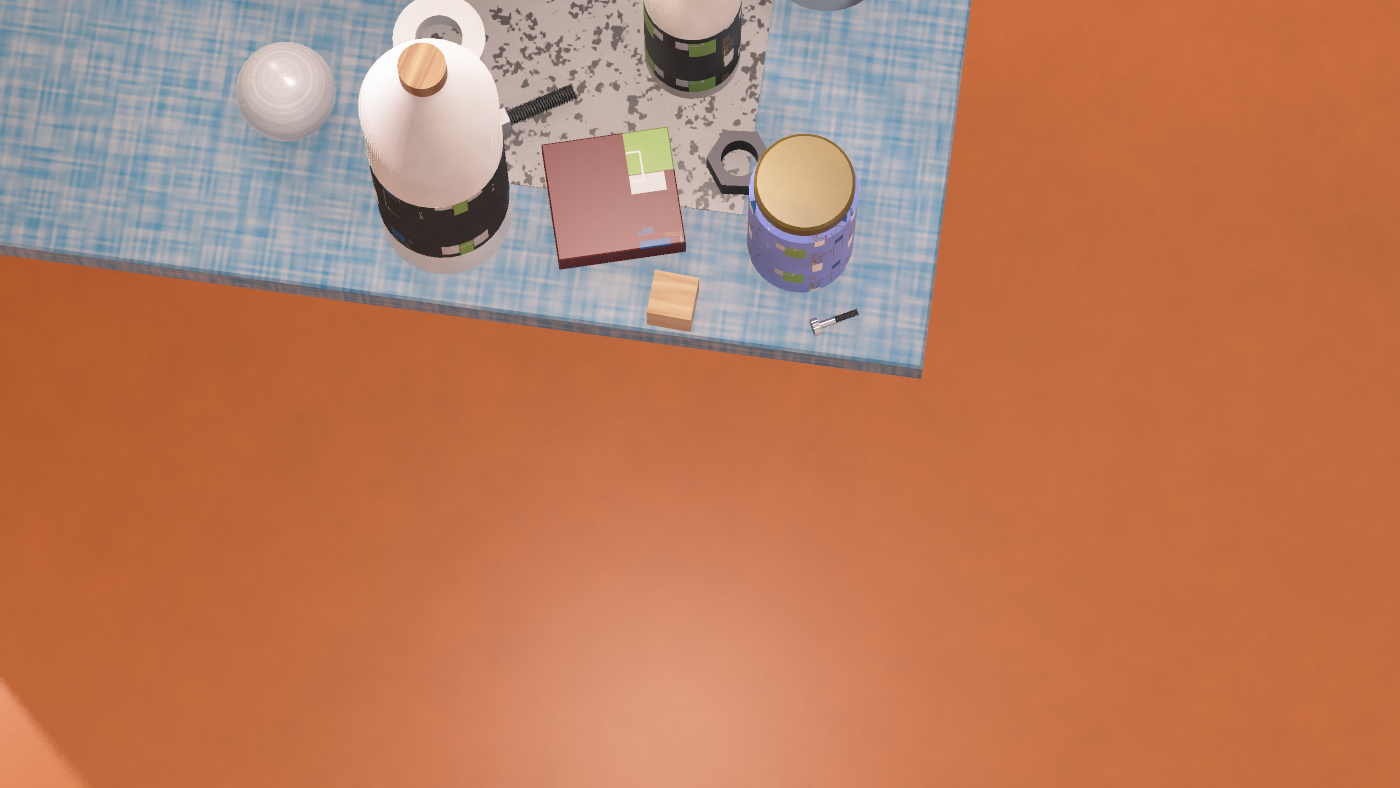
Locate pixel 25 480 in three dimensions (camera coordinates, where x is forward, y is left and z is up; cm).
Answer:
(416.6, 57.5, -7.4)

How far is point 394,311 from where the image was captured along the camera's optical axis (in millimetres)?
4204

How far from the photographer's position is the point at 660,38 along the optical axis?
10.511 feet

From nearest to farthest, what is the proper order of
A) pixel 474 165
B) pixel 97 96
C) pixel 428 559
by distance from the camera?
1. pixel 474 165
2. pixel 97 96
3. pixel 428 559

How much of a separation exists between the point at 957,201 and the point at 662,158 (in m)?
0.992

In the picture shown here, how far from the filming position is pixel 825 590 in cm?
414.3

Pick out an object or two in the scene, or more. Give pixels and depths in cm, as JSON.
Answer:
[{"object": "bottle", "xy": [436, 155], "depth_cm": 303.7}, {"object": "block", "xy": [672, 300], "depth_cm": 323.8}]

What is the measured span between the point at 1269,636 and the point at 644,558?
0.533 metres

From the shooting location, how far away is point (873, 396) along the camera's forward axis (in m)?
4.186

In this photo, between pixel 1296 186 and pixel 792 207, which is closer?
pixel 792 207

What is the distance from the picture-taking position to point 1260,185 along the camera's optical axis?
13.890ft

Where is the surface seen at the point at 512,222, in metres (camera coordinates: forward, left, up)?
(3.282, 0.126, 0.115)

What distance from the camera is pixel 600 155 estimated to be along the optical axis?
10.725 feet

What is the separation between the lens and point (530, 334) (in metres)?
4.199

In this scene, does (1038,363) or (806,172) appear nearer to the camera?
(806,172)

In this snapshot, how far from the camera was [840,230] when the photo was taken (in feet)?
10.346

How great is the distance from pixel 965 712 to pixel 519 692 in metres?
0.376

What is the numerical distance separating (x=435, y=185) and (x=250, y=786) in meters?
1.144
